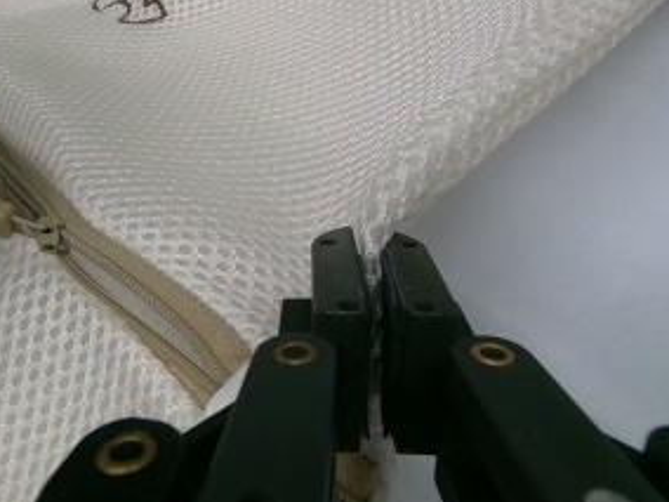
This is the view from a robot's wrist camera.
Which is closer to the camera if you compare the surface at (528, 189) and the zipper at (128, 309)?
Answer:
zipper at (128, 309)
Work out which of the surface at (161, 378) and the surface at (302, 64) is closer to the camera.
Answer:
surface at (161, 378)
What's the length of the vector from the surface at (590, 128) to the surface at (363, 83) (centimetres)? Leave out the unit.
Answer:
7.1
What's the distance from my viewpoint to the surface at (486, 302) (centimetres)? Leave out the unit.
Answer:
13.6
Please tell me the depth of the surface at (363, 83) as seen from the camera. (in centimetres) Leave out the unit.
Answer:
16.3
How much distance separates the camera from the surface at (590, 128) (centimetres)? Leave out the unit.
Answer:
15.9
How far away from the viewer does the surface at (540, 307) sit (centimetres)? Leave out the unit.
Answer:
13.4
